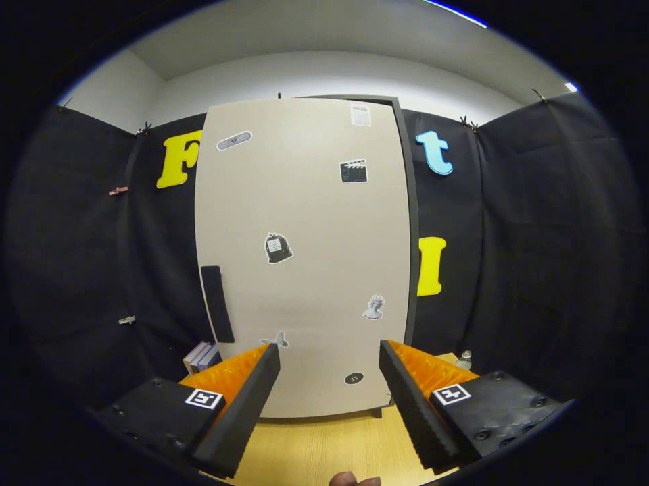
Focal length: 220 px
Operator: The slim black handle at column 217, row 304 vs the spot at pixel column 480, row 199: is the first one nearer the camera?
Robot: Yes
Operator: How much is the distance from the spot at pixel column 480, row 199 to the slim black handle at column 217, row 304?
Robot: 1302 mm
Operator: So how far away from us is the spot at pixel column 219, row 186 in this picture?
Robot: 298 mm
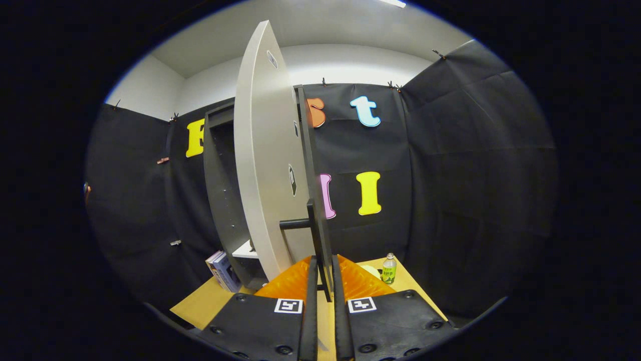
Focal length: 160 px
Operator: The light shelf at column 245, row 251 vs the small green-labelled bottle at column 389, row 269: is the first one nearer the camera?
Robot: Yes
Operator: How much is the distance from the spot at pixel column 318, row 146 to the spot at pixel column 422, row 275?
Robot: 1425 mm
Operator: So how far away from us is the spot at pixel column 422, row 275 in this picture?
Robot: 992 mm
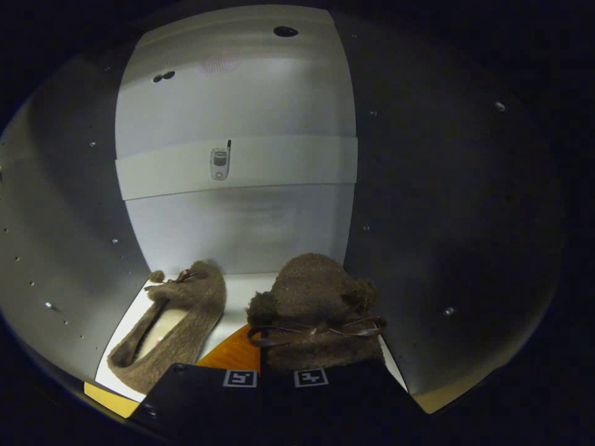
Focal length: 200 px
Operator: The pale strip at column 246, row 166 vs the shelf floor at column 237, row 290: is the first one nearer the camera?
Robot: Yes
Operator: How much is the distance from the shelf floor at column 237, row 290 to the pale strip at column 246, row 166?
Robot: 194 mm
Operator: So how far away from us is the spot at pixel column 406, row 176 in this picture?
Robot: 150 mm
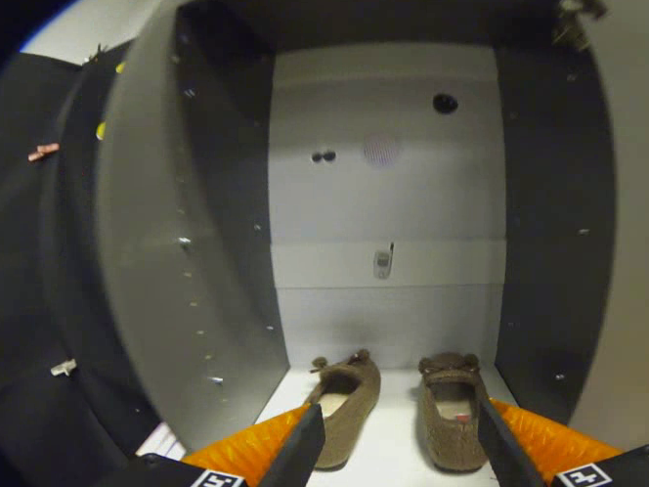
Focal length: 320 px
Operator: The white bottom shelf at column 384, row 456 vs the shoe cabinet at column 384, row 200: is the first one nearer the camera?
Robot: Yes
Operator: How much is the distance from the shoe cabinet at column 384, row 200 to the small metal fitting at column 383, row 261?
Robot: 96 mm
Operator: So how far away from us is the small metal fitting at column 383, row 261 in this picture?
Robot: 437 mm
